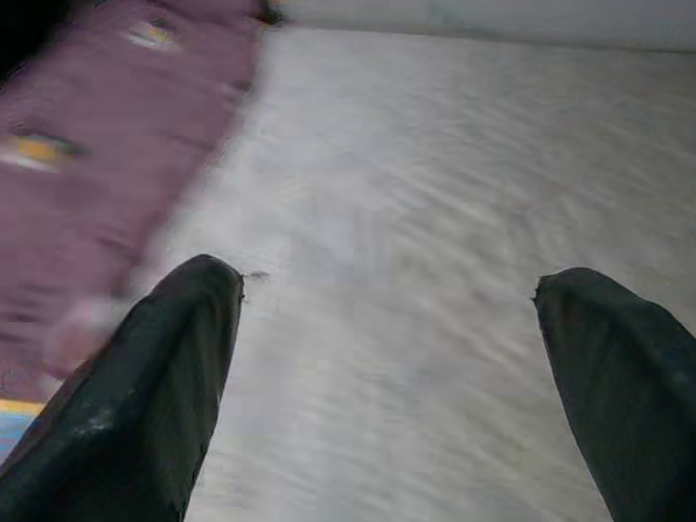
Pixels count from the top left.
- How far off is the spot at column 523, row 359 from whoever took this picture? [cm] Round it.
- approx. 49 centimetres
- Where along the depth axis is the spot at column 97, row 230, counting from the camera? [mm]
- approx. 569 millimetres
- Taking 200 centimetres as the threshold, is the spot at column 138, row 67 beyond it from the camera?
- no
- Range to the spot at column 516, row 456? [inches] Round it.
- approx. 16 inches
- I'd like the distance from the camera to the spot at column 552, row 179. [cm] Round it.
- approx. 76 centimetres
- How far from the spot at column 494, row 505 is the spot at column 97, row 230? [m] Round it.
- approx. 0.52 metres
